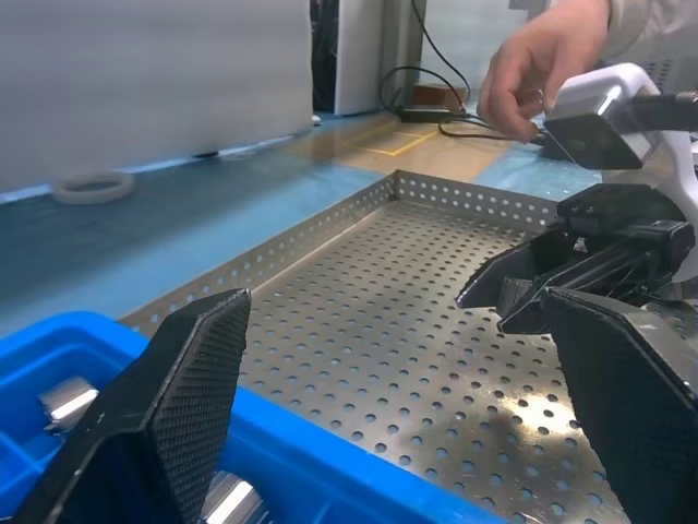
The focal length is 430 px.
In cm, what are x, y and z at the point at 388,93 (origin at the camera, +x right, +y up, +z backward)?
(9.6, 43.0, -107.3)

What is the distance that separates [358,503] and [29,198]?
1.875 ft

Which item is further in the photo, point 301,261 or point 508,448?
point 301,261

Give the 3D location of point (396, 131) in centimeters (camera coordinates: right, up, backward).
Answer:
(9.6, 28.1, -90.4)

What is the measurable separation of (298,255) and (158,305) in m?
0.150

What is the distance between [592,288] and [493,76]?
0.221 metres

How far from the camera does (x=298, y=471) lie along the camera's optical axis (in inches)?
6.73

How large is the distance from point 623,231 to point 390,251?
24.8cm

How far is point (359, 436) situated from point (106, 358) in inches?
5.62

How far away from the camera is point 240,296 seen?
97 millimetres

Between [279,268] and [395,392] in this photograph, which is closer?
[395,392]

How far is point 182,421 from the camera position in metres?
0.066

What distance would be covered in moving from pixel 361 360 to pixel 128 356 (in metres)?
0.146

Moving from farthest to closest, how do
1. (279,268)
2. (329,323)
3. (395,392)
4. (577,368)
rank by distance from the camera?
(279,268) → (329,323) → (395,392) → (577,368)

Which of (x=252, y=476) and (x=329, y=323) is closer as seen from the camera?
(x=252, y=476)

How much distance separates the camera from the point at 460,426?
9.63 inches

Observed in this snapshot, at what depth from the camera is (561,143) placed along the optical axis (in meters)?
0.226

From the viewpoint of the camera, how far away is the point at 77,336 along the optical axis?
0.749 feet

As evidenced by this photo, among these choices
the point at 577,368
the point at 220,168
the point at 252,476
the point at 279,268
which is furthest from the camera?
the point at 220,168

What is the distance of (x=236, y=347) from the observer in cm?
9.2

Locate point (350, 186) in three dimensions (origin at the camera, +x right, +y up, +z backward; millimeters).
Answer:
(0, 111, -606)

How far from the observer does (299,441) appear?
0.169m

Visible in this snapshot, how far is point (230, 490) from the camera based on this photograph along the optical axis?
0.169 meters
